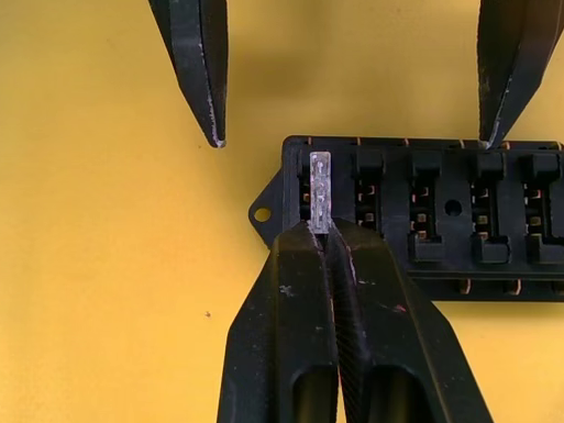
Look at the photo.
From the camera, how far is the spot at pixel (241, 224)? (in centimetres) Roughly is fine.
13 centimeters.
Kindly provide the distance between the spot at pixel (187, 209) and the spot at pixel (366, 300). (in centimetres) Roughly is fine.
8 centimeters.
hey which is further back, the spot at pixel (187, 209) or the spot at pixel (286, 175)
The spot at pixel (187, 209).
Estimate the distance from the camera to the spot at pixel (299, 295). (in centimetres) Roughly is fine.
7 centimeters.
